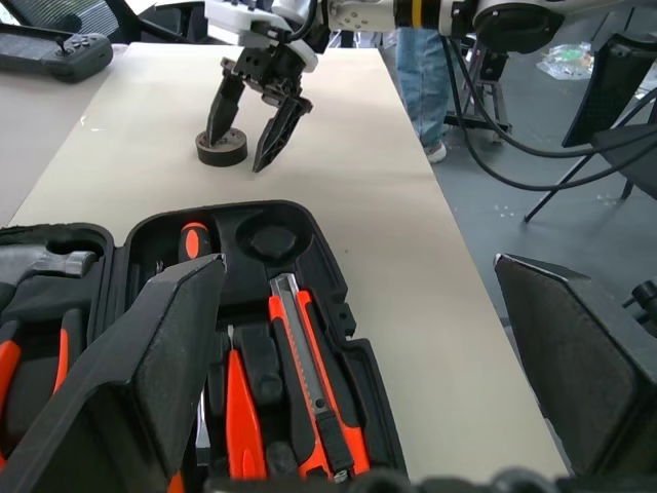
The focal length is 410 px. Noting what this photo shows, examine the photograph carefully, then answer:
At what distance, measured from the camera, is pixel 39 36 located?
56.6cm

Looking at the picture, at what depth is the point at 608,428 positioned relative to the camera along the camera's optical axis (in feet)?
0.209

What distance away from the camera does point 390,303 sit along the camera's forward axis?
0.301m

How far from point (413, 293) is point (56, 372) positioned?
23.5 cm

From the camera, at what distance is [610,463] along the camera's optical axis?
0.064 m

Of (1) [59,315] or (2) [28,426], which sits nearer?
(2) [28,426]

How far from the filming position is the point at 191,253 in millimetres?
288

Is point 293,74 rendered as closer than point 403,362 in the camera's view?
No

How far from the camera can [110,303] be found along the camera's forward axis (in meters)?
0.253

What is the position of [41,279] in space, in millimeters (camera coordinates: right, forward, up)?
(-190, 267, -20)

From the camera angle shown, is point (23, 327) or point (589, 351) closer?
point (589, 351)

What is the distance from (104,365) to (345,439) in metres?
0.174

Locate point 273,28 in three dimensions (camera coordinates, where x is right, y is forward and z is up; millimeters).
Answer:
(-44, 326, 179)

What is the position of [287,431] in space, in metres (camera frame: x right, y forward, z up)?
(-0.022, 0.218, -0.099)

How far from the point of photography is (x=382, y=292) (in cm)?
30.8

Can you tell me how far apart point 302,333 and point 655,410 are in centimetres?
20.7

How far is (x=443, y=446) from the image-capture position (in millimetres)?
231

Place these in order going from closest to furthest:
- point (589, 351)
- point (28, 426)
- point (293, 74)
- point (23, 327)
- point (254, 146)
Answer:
point (589, 351) → point (28, 426) → point (23, 327) → point (293, 74) → point (254, 146)

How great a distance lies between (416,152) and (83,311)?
0.355m

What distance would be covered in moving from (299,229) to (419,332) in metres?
0.119

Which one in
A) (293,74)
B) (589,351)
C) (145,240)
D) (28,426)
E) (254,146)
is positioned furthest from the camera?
(254,146)

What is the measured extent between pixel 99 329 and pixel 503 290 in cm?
23.0

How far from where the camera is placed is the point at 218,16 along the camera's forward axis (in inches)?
12.56
